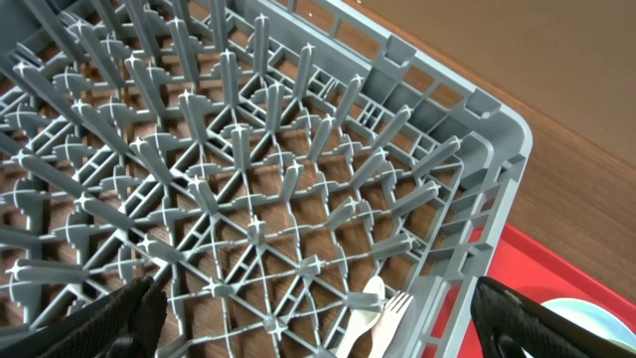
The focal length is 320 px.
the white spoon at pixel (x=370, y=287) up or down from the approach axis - down
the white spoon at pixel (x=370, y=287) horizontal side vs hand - right
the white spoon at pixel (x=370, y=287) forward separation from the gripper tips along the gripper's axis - 6.2 in
